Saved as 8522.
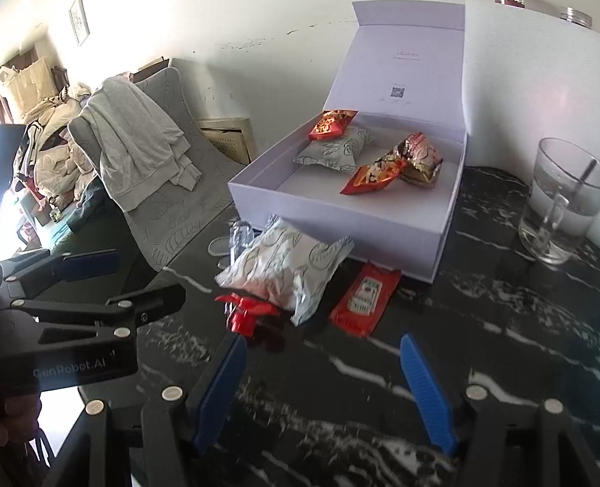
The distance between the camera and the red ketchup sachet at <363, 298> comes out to 23.1 centimetres.
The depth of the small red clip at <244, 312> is 22.6 centimetres.
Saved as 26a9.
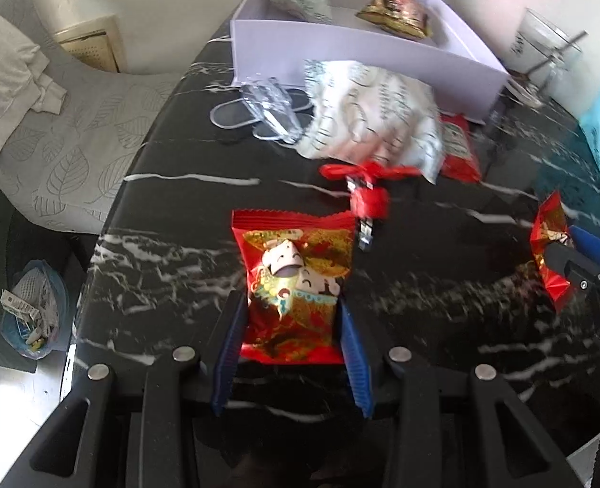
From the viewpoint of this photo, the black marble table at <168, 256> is 14.5 centimetres away.
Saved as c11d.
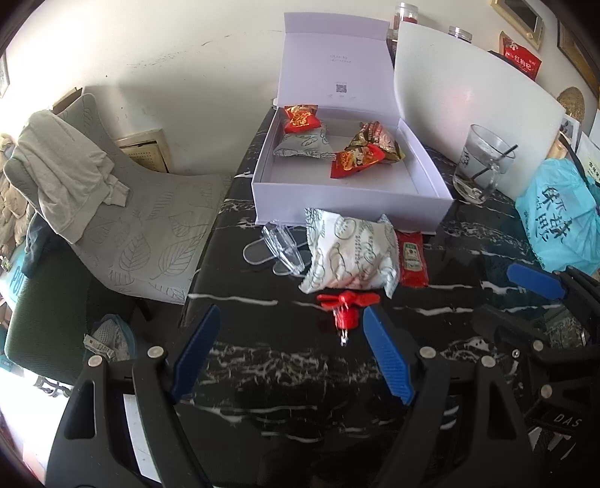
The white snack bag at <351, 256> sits 19.2 centimetres from the camera.
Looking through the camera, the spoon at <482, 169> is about 24.0 centimetres away.
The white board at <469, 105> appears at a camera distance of 26.6 centimetres.
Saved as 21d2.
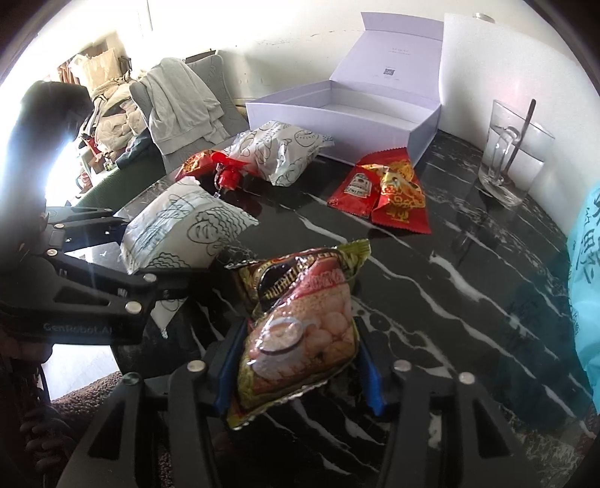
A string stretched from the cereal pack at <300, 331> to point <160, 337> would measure 11.0 centimetres.
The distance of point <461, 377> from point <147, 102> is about 100.8 centimetres.
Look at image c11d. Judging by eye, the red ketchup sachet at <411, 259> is 22.6 centimetres from the camera.
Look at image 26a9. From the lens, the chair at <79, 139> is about 50.7 centimetres away.
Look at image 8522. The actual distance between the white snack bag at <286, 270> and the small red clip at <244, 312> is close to 4.9 centimetres.
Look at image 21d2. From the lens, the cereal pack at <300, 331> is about 8.4 centimetres away.
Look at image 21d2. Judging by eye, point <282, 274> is 10.7 centimetres from the camera.
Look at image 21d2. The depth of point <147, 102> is 56.0 centimetres.
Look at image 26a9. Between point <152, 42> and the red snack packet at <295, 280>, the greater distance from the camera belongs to point <152, 42>.
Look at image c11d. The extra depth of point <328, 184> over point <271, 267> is 7.1 centimetres.
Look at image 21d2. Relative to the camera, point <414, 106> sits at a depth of 29.5 centimetres.
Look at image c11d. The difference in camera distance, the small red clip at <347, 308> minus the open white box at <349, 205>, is -4.6 centimetres.
